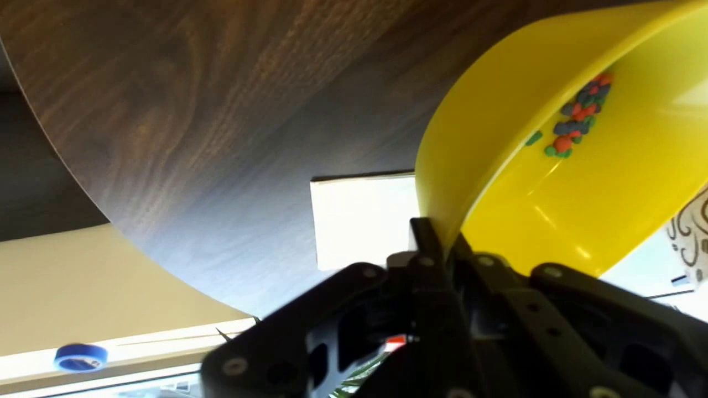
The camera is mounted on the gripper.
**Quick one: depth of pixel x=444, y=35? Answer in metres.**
Approximately 0.214 m.

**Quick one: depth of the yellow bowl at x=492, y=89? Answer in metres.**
Approximately 0.144 m.

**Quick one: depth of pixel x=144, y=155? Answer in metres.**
Approximately 0.247 m.

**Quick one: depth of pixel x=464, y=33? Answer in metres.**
Approximately 0.215 m.

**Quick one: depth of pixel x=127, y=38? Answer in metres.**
Approximately 0.191 m.

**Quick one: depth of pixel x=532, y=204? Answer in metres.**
Approximately 0.260 m.

